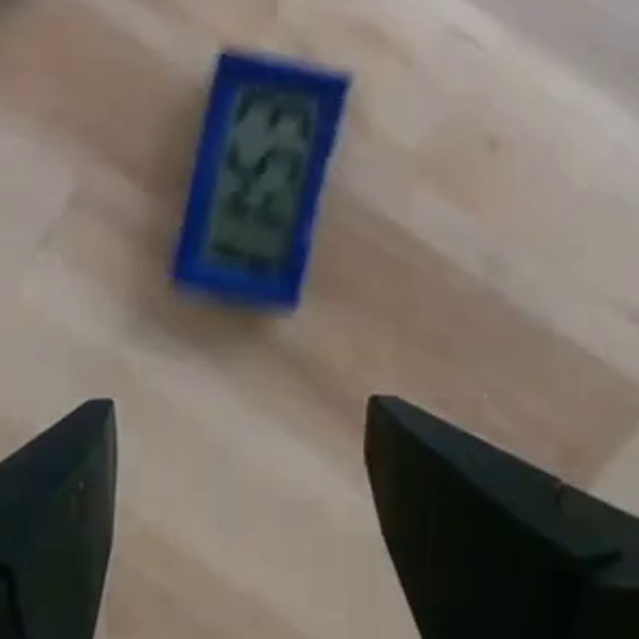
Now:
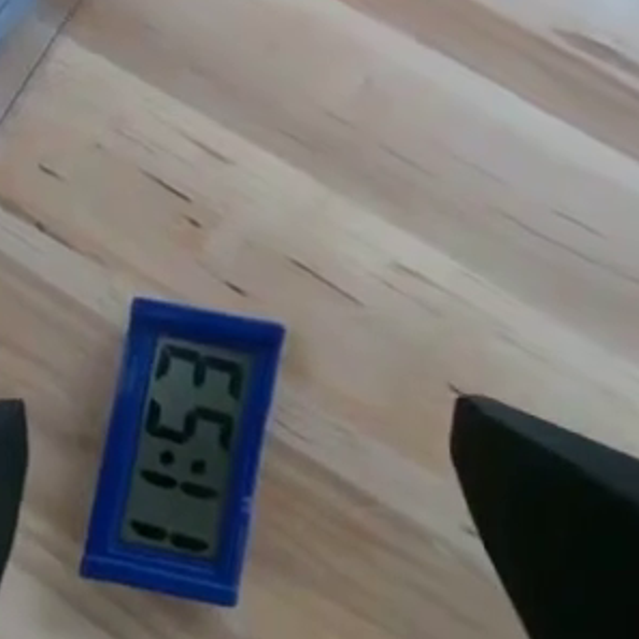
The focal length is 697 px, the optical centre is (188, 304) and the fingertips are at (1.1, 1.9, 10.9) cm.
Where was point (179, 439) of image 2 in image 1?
[254, 176]
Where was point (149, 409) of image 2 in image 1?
[229, 150]
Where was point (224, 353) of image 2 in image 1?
[295, 101]
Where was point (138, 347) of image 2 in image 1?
[221, 95]
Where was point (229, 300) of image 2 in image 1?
[297, 57]
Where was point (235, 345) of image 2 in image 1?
[304, 94]
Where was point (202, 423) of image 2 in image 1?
[273, 162]
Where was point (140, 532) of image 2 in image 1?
[221, 252]
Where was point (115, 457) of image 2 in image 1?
[200, 190]
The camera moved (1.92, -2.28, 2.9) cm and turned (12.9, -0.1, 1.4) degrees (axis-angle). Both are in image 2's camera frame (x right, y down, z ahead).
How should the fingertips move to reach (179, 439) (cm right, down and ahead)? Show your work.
Match in image 1: (254, 176)
Lens distortion: small
Without the rotation = (254, 176) rotated by (-12.9, 0.1, -1.4) degrees = (253, 333)
Disparity in y = 333 - 439 = -106 px
Pixels from centre = 333 - 304 = 29 px
Depth = (focal length * move down - pixels from centre * move ahead) / disparity = (697 * (-2.28) - 29 * 2.9) / (-106) = (-1589.16 - 84.1) / (-106) = -1673.26 / (-106) = 15.8 cm
Right of the camera = (x - centre x) * depth / focal length = (179 - 188) * 15.8 / 697 = -0.2 cm
Down from the camera = (y - centre y) * depth / focal length = (439 - 304) * 15.8 / 697 = 3.1 cm
From the fingertips = (right, down, depth) - fingertips = (-0.2, 3.1, 15.8) - (1.1, 1.9, 10.9) = (-1.3, 1.2, 4.9) cm
Would closing now pinch that exact spot? no
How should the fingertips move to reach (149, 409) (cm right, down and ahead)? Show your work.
Match in image 1: (229, 150)
Lens distortion: small
Without the rotation = (229, 150) rotated by (-12.9, 0.1, -1.4) degrees = (227, 308)
Disparity in y = 308 - 409 = -101 px
Pixels from centre = 308 - 304 = 4 px
Depth = (focal length * move down - pixels from centre * move ahead) / disparity = (697 * (-2.28) - 4 * 2.9) / (-101) = (-1589.16 - 11.6) / (-101) = -1600.76 / (-101) = 15.8 cm
Right of the camera = (x - centre x) * depth / focal length = (149 - 188) * 15.8 / 697 = -0.9 cm
Down from the camera = (y - centre y) * depth / focal length = (409 - 304) * 15.8 / 697 = 2.4 cm
From the fingertips = (right, down, depth) - fingertips = (-0.9, 2.4, 15.8) - (1.1, 1.9, 10.9) = (-2.0, 0.5, 4.9) cm
Would closing now pinch that exact spot? no
